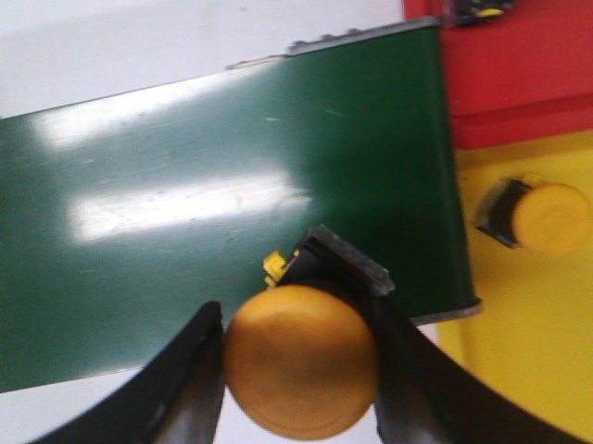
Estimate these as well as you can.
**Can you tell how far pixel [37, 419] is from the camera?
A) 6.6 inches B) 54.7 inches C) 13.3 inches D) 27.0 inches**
C) 13.3 inches

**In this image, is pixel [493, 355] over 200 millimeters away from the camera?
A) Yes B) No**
A) Yes

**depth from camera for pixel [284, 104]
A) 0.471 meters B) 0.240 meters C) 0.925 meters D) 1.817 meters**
B) 0.240 meters

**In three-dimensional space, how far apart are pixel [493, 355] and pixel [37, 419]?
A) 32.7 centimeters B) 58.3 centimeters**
A) 32.7 centimeters

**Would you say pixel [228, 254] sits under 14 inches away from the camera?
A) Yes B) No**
A) Yes

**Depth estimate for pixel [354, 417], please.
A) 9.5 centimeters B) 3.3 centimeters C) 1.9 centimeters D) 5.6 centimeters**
A) 9.5 centimeters

